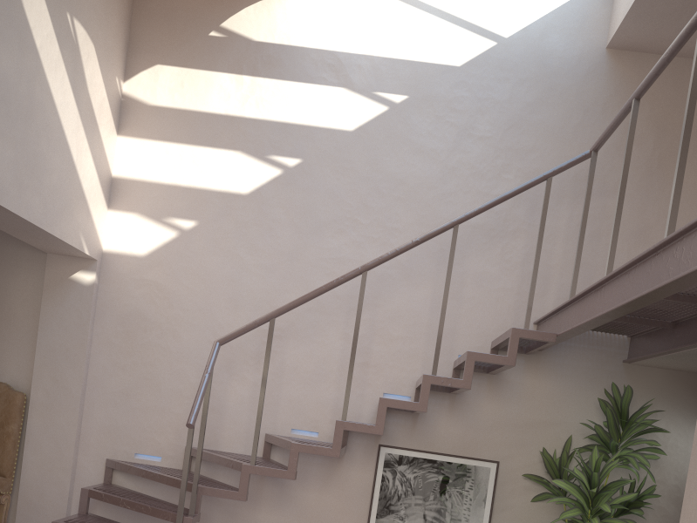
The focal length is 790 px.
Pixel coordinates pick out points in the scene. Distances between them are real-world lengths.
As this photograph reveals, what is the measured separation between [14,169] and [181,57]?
6.75ft

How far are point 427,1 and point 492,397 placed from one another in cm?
294

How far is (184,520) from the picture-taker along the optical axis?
474 cm

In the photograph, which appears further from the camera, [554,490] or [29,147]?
[554,490]

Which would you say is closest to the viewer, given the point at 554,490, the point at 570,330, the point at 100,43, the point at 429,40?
the point at 570,330

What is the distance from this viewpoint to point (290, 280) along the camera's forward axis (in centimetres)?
610

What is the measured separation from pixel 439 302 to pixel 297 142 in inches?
62.6

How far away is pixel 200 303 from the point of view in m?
6.09

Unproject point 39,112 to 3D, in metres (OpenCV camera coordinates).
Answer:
(-1.83, -0.86, 5.05)

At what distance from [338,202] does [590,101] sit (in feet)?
6.45

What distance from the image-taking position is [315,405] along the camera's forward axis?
590 centimetres

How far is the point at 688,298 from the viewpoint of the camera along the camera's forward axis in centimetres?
420

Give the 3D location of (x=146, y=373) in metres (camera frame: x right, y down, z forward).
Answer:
(-1.54, 0.84, 6.00)

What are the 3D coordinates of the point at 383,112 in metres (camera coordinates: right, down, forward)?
(0.26, -1.06, 6.31)

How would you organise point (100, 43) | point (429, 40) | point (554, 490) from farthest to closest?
point (429, 40) → point (100, 43) → point (554, 490)

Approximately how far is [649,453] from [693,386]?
717 mm

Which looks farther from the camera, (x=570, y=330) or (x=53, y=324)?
(x=53, y=324)

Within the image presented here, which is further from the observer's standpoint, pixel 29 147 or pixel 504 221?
pixel 504 221

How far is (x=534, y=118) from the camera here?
6.25m

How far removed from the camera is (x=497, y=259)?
6.06 m

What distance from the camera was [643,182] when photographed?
6128 mm

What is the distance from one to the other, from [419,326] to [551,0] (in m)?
2.53

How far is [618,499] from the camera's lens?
4899mm
